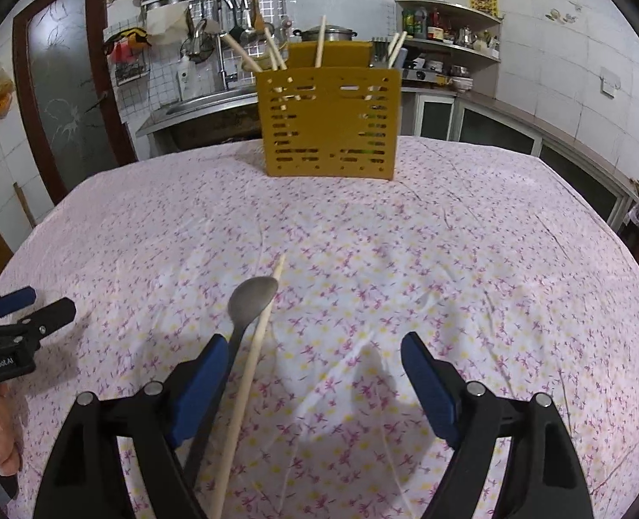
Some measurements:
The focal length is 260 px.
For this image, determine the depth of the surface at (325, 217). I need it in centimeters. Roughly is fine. 24 cm
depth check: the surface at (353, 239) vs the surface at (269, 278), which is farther The surface at (353, 239)
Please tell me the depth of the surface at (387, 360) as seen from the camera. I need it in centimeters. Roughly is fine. 14 cm
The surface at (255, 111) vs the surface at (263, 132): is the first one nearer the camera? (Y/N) N
